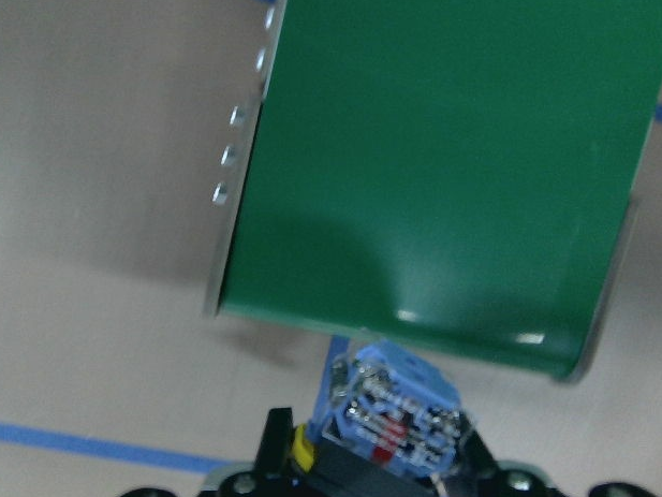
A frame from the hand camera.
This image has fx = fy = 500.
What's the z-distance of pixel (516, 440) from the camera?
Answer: 28.8 cm
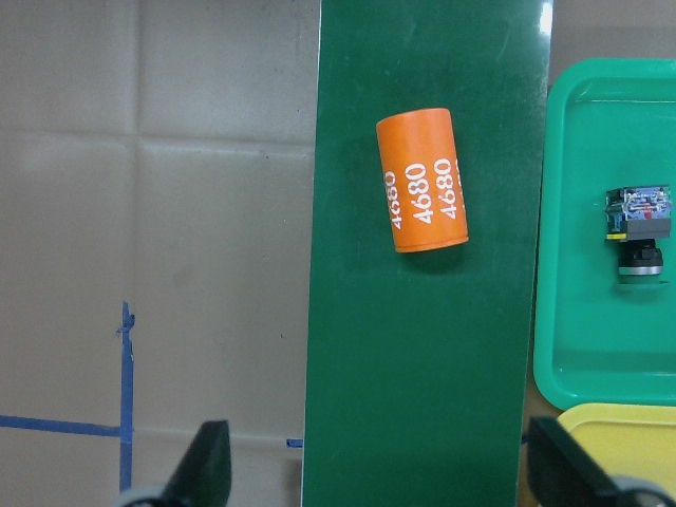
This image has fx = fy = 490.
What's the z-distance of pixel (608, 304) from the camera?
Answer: 39.0 cm
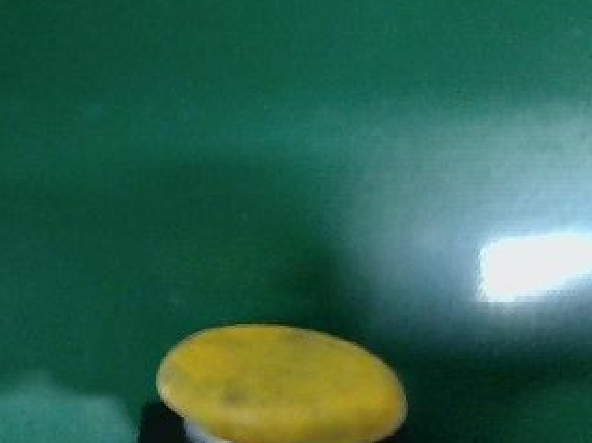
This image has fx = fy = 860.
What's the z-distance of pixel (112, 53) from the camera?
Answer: 15.2 cm
